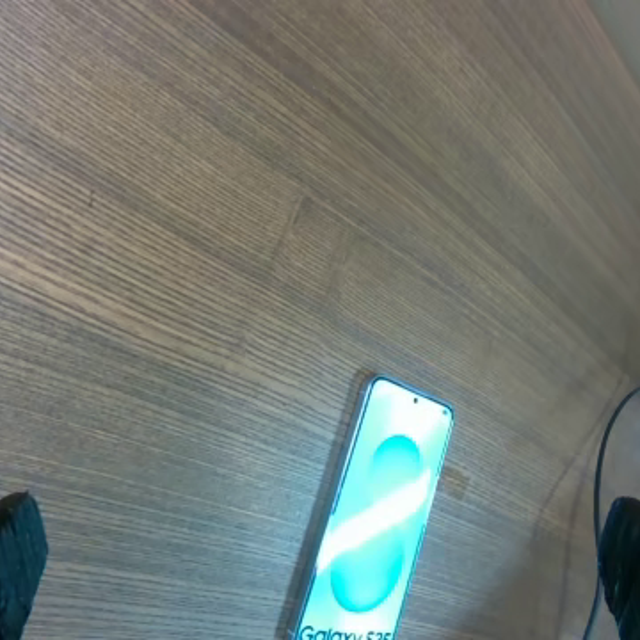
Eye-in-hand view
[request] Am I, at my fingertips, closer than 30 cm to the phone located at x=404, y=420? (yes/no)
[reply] yes
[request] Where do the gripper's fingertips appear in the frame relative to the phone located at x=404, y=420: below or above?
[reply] below
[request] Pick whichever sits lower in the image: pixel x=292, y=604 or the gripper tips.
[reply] pixel x=292, y=604
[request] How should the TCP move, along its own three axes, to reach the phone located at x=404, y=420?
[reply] right by 4.1 cm / down by 11.6 cm / forward by 19.1 cm
